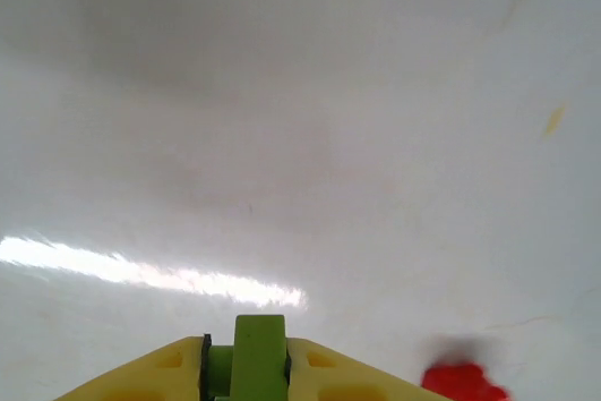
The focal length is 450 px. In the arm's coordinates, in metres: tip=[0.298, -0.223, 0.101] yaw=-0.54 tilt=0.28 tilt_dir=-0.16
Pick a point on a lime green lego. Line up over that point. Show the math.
Lime green lego: at (257, 378)
Where the gripper would land: (188, 219)
Error right in the image ~ -0.003 m
Error up in the image ~ 0.010 m (measured parallel to the ground, though from here the point appears below the landing spot)
Image right, in the arm's axes = (cos(yaw), sin(yaw)) = (cos(-0.54), sin(-0.54)) = (0.858, -0.514)
Image up, in the arm's axes = (-sin(yaw), cos(yaw)) = (0.514, 0.858)
Move = error right * image right + error up * image up = -0.003 * (0.858, -0.514) + 0.010 * (0.514, 0.858) = (0.003, 0.010) m
New position = tip + move = (0.298, -0.223) + (0.003, 0.010) = (0.301, -0.213) m
Length of the move = sqrt(0.003**2 + 0.010**2) = 0.010 m
Lined up to begin with (within 0.02 m)? 0.010 < 0.02, so yes
